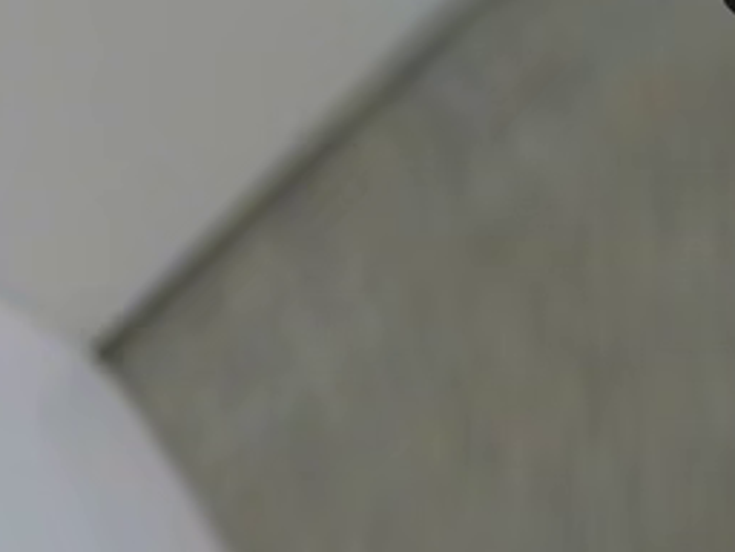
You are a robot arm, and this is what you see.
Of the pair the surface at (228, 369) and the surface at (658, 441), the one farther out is the surface at (228, 369).
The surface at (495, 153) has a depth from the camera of 32.0 inches.
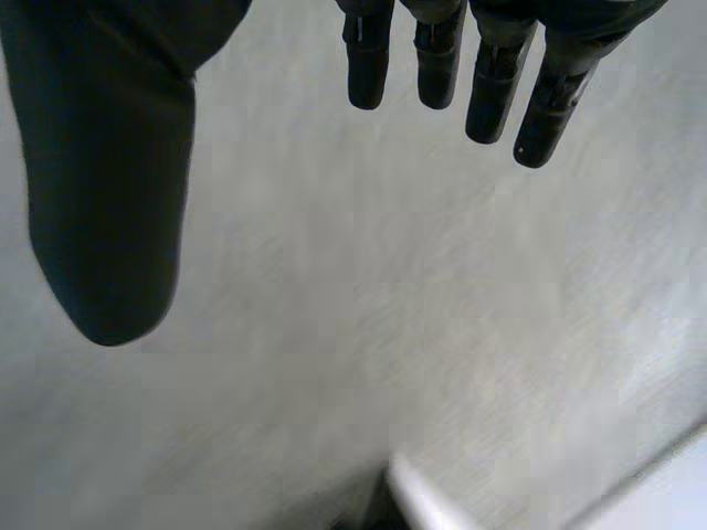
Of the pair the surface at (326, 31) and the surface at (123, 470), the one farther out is the surface at (123, 470).
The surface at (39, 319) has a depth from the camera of 26.5 inches.
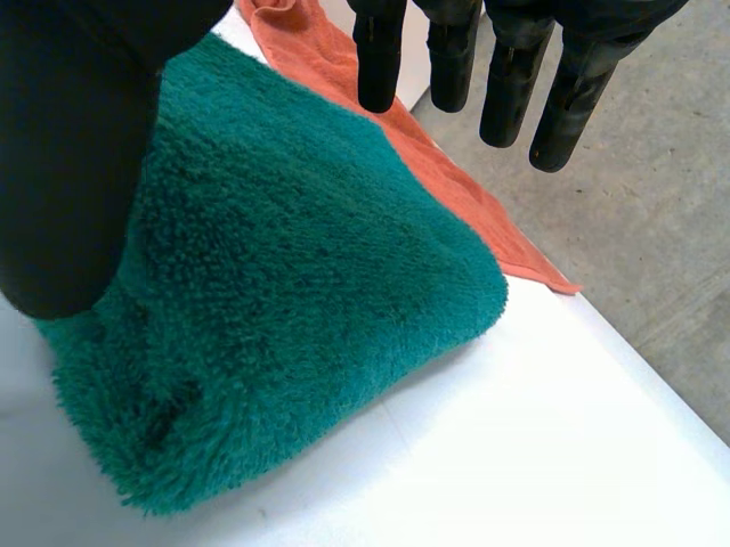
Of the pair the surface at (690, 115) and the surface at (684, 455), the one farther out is the surface at (690, 115).
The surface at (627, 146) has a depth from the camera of 24.6 inches.
